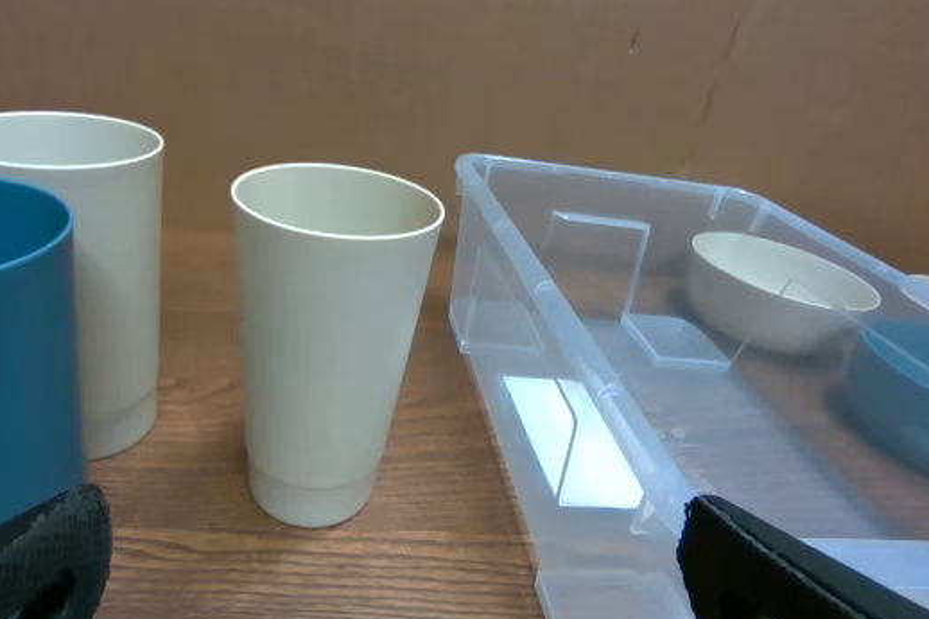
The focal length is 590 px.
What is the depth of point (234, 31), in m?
0.509
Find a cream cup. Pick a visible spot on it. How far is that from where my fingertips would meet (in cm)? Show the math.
Where the fingertips would meet: pixel (394, 515), depth ≈ 9.5 cm
Cream cup: pixel (336, 343), depth ≈ 23.5 cm
Ahead = object depth - fingertip depth = 23.5 - 9.5 = 14.0 cm
Right of the fingertips ≈ -2.5 cm
Down from the fingertips ≈ -2.0 cm
Total distance = sqrt(ahead^2 + right^2 + down^2) = sqrt(14.0^2 + (-2.5)^2 + (-2.0)^2) = 14.4 cm
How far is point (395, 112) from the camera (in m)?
0.559
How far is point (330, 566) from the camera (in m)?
0.282
